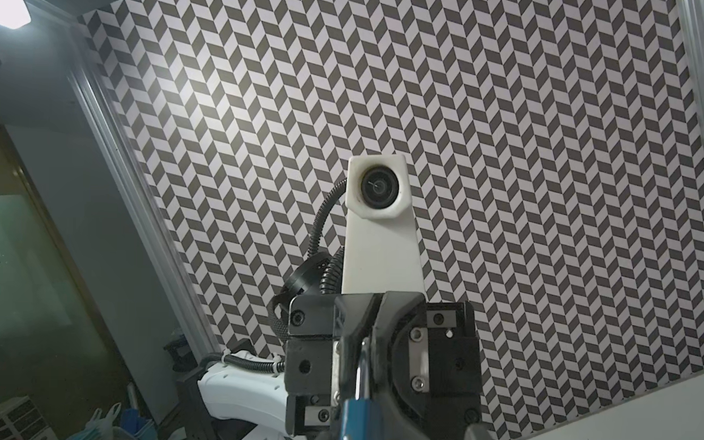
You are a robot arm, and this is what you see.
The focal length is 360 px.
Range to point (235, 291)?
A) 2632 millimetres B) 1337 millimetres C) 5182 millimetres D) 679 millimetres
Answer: D) 679 millimetres
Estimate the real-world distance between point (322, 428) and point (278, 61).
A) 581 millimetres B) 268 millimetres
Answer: A) 581 millimetres
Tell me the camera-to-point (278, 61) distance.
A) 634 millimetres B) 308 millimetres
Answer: A) 634 millimetres
